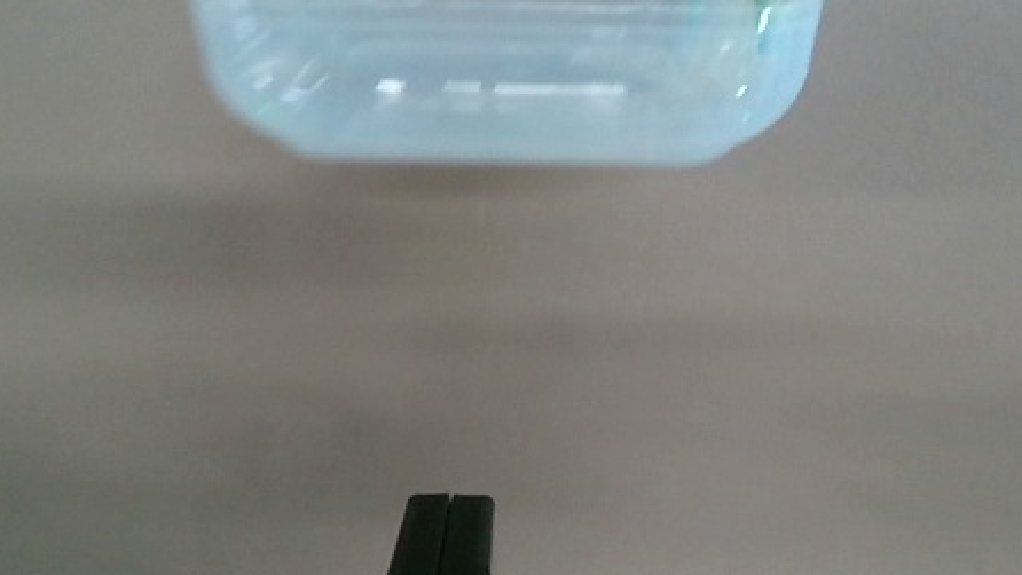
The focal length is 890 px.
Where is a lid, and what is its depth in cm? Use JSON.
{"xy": [411, 35], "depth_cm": 16.7}
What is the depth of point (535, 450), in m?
0.283
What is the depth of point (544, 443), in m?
0.283
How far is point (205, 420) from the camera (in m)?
0.283
